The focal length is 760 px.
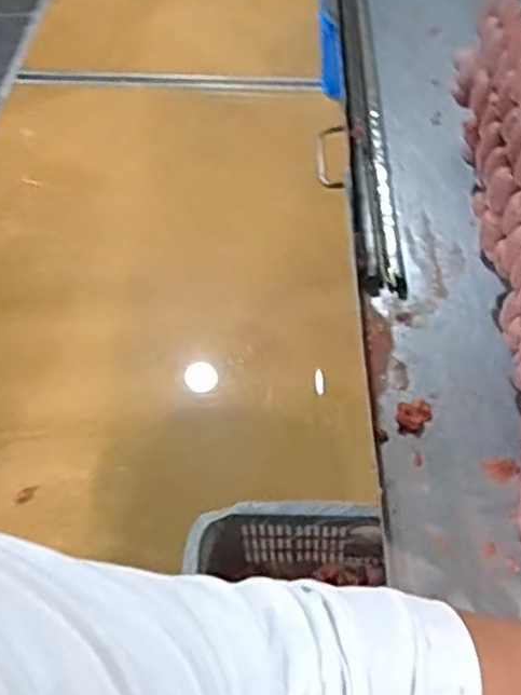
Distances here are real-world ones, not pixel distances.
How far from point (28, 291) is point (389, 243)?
3.450ft

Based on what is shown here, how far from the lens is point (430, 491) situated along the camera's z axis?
31.73 inches

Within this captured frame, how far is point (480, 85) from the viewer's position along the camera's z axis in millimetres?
907

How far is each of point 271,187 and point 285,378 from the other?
0.606 metres

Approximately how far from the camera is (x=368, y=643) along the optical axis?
335 millimetres

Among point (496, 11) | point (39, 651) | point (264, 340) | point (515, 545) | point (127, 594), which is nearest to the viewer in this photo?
point (39, 651)

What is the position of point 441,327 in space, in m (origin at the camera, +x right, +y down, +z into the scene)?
(0.225, -0.027, 0.919)

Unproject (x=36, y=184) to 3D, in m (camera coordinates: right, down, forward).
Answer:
(-0.617, -0.460, 2.110)

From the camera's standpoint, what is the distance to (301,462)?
1.565 meters

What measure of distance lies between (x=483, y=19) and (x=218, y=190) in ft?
3.993

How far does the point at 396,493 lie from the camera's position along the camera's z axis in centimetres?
81.4

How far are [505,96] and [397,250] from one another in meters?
0.236

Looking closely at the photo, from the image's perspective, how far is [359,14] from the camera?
1.266 meters

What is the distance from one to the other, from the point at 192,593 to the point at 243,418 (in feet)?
4.344

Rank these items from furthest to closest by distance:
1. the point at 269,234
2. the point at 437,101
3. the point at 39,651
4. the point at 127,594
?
the point at 269,234
the point at 437,101
the point at 127,594
the point at 39,651

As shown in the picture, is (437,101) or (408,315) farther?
(437,101)

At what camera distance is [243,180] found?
6.711ft

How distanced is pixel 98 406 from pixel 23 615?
4.785 feet

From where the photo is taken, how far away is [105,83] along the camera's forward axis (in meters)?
2.273

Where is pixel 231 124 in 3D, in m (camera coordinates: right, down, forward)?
(-0.079, -0.637, 2.112)

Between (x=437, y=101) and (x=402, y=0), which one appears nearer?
(x=437, y=101)

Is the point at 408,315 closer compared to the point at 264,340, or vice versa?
the point at 408,315

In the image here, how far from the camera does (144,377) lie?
1.694m
